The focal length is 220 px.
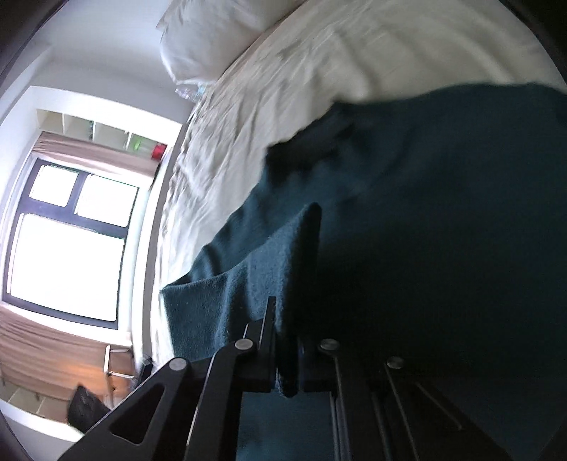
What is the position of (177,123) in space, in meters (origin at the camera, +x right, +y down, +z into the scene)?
(-0.929, -1.069, 1.512)

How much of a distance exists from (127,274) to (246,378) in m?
2.313

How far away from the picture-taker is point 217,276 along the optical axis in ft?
0.755

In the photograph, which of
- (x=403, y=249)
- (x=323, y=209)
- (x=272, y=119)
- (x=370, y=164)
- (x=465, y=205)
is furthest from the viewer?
(x=272, y=119)

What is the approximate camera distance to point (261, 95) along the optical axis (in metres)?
0.330

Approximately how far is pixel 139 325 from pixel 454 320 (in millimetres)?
1643

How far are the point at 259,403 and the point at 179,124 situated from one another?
2.038 meters

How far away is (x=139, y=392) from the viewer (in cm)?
4.8

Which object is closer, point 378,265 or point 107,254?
point 378,265

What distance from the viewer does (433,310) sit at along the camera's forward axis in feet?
0.292

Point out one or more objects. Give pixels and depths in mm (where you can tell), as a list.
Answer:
- teal garment (269,255)
- window (71,241)
- cloth (443,213): 93 mm

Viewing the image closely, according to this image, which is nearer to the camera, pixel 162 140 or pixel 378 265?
pixel 378 265

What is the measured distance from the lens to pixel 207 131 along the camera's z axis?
51.6 centimetres

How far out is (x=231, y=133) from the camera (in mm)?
378

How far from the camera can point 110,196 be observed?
1768 mm

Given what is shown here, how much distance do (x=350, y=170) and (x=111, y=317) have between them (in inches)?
95.12

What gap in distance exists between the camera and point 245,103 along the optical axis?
0.379 m

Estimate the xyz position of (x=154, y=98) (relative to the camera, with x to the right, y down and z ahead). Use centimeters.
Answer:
(-116.6, -132.3, 135.4)
